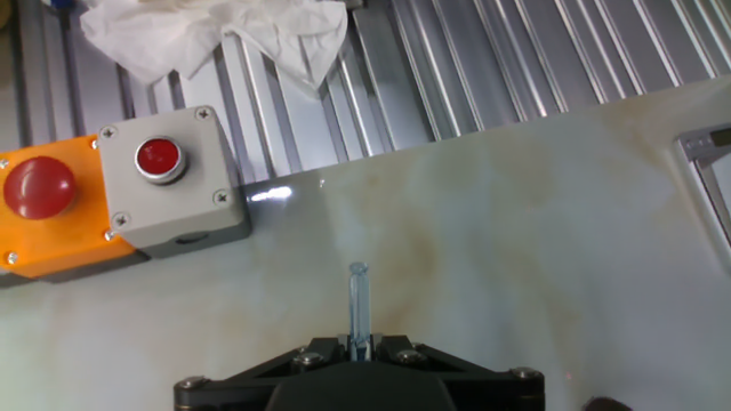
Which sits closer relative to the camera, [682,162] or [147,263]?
[147,263]

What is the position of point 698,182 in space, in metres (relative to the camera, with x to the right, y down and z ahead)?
(0.280, -0.016, 0.440)

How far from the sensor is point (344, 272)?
0.398 m

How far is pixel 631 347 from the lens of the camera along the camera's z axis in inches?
15.74

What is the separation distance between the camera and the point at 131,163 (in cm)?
32.3

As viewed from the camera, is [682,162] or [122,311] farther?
[682,162]

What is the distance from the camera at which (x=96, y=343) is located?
36.7 centimetres

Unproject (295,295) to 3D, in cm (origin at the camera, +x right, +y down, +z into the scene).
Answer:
(-5.6, 7.1, 38.9)

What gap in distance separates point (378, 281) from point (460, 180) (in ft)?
0.359

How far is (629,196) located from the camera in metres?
0.438

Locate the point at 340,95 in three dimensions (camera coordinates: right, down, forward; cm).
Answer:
(-2.4, -9.1, 44.5)

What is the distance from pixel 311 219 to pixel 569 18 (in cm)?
31.1

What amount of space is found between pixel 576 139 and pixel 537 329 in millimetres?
168

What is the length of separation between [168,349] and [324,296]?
0.383 feet

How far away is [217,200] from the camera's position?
32.2 centimetres

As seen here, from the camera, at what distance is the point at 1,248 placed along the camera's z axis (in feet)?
1.044

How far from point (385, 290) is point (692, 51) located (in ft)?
1.226

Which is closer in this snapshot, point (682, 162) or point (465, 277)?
point (465, 277)

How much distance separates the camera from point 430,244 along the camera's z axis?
410mm

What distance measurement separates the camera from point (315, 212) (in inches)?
16.14

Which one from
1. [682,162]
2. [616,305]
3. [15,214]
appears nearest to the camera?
[15,214]

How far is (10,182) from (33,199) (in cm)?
1.8

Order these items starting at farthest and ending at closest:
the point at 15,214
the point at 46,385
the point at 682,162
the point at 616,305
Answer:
the point at 682,162, the point at 616,305, the point at 46,385, the point at 15,214
